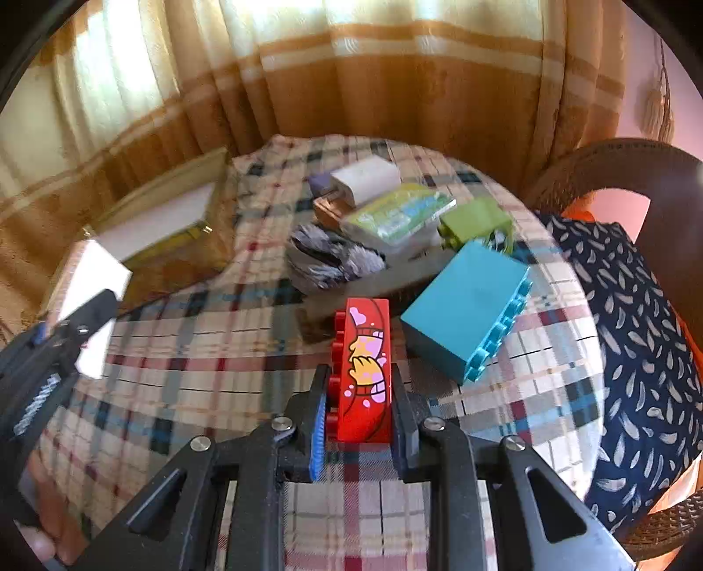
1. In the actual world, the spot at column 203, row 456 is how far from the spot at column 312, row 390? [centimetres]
4.8 centimetres
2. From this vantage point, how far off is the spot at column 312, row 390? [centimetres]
9.6 centimetres
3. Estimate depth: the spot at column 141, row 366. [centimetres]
16.0 centimetres
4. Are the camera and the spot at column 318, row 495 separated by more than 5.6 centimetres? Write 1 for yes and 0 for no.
1
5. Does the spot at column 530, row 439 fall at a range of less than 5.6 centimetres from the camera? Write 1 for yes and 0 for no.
0
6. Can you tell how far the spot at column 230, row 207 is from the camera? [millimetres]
233 millimetres
